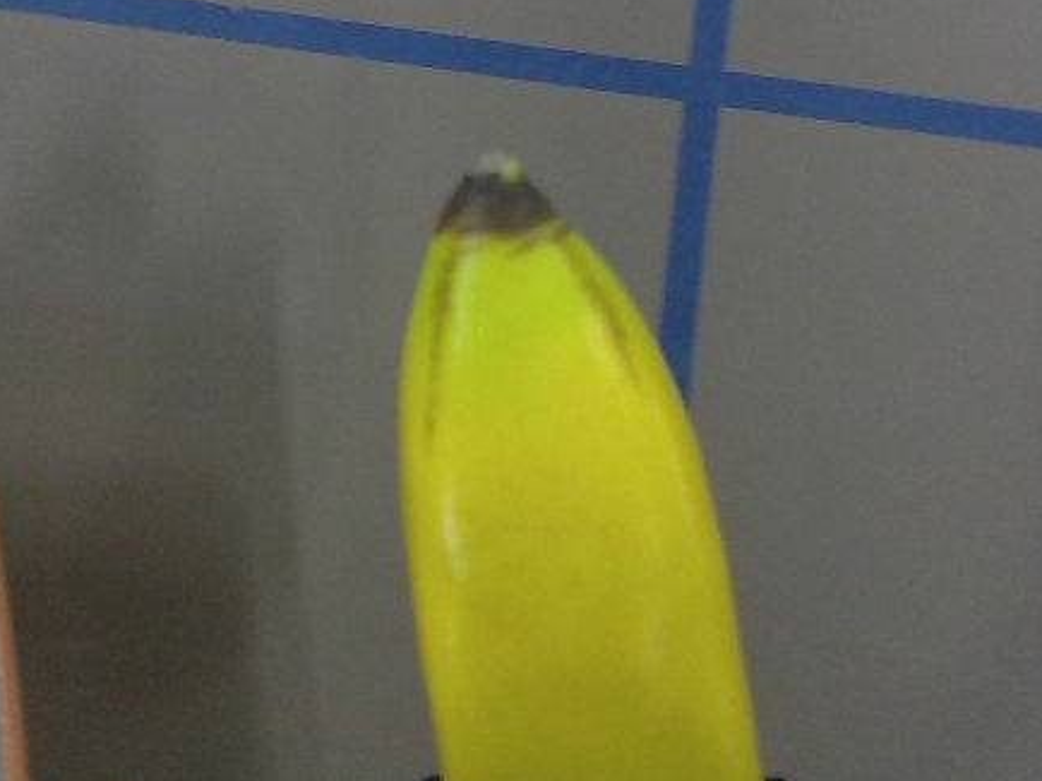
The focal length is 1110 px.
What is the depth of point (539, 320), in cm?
11.4
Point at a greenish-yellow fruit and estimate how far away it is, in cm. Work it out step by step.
Location: (584, 674)
Opposite edges: (407, 520), (703, 469)
Apparent span = √((703 − 407)² + (520 − 469)²) = 300 px
Real span ≈ 3.3 cm
Distance = focal length × real span ÷ apparent span = 1110 × 3.3 ÷ 300 = 12.2 cm
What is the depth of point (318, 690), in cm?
29.8
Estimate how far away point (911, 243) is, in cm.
30.3
